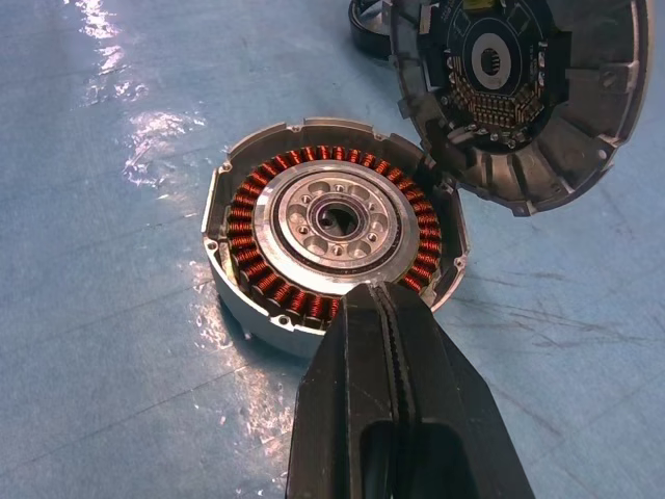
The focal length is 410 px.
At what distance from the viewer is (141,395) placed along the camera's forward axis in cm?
14.0

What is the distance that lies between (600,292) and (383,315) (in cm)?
14.6

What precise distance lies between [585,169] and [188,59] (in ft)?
0.692

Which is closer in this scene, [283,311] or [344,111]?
[283,311]

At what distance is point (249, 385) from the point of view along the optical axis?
0.144m

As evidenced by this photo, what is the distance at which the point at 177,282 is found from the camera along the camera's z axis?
0.524ft

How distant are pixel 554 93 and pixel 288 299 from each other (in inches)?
3.73

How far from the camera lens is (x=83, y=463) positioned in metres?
0.130

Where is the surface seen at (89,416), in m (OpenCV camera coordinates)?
(-0.079, 0.055, 0.135)

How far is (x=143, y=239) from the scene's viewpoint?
16.7 cm

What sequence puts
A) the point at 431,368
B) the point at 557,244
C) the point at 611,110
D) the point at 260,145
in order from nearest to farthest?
the point at 431,368, the point at 611,110, the point at 260,145, the point at 557,244

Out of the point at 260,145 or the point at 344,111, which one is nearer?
the point at 260,145

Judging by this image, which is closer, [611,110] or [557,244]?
[611,110]

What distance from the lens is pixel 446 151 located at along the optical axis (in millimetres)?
149

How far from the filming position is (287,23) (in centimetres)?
26.1

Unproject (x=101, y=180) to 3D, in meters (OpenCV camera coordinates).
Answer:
(-0.100, -0.031, 0.180)

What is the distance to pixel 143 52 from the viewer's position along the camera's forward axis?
0.230 m

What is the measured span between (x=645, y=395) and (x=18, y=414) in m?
0.223

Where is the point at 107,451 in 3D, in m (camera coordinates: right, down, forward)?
(-0.071, 0.065, 0.132)

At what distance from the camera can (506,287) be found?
174mm

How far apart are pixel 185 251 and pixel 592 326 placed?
0.558ft

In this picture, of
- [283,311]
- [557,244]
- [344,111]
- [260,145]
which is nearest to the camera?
[283,311]

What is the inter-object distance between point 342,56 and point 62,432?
23.0 cm
